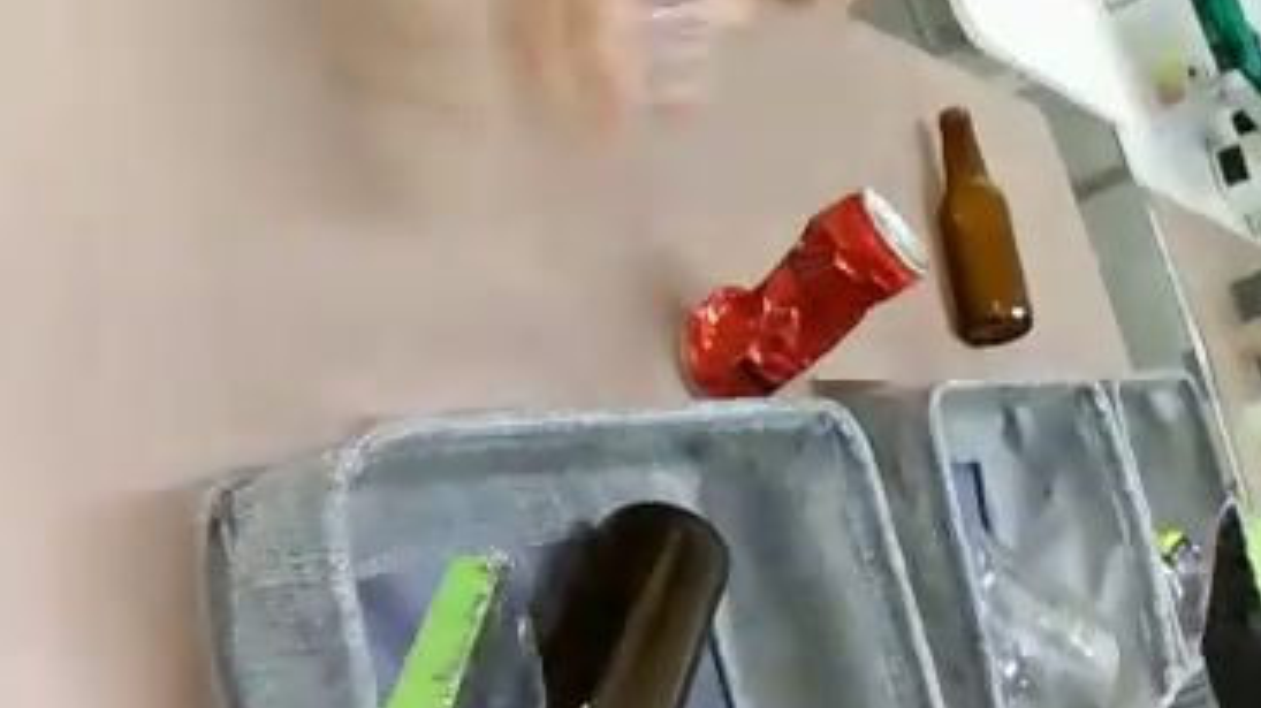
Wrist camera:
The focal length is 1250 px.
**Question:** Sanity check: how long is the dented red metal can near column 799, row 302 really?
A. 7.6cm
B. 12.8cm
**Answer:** B.

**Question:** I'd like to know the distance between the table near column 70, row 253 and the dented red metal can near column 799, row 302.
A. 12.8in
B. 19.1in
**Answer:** A.

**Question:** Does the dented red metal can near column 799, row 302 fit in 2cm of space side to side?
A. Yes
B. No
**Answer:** B.

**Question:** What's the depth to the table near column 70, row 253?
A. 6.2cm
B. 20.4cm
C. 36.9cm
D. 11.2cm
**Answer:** C.

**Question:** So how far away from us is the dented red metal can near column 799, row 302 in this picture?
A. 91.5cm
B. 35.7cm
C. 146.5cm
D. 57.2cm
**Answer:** D.

